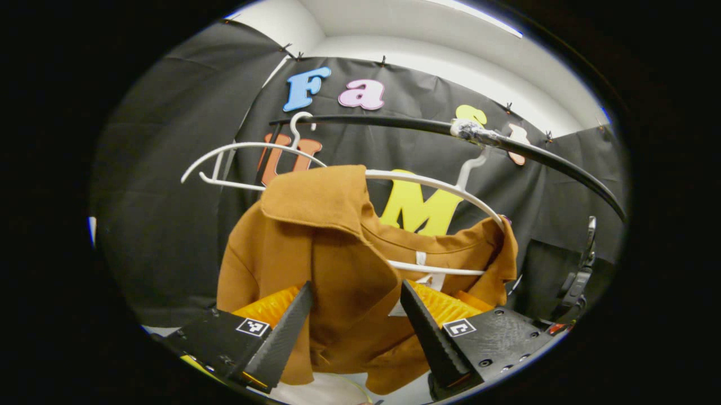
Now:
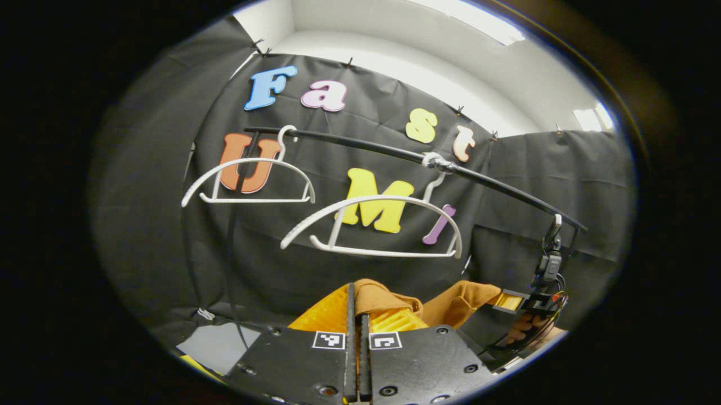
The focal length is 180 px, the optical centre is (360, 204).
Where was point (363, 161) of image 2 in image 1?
[406, 162]
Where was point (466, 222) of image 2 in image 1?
[522, 236]
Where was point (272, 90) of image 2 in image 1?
[309, 91]
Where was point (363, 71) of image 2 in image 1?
[399, 69]
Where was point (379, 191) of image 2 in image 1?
[425, 196]
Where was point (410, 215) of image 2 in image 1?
[459, 225]
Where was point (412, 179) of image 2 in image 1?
hidden
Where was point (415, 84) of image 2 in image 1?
[457, 81]
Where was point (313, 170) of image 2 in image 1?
hidden
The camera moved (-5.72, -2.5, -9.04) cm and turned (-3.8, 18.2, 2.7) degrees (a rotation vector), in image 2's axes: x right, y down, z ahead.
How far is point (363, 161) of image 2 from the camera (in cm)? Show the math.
Match in image 1: (406, 162)
Lens distortion: too large to triangulate
Depth by eye ~ 79.2 cm
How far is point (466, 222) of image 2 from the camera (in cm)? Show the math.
Match in image 1: (522, 236)
Lens distortion: too large to triangulate
Depth by eye ~ 90.9 cm
